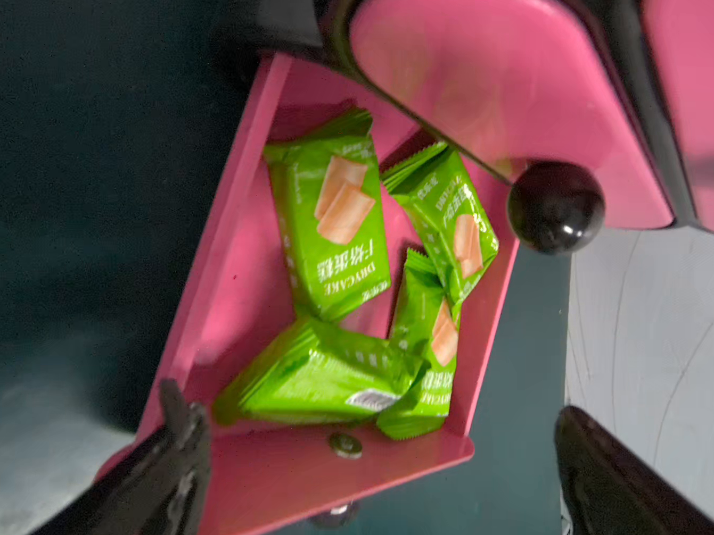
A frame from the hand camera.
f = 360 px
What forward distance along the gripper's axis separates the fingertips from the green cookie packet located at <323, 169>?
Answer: 2.5in
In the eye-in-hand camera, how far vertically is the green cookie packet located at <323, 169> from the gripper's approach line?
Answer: 1.8in up
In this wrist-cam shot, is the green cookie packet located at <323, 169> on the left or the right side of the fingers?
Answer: left
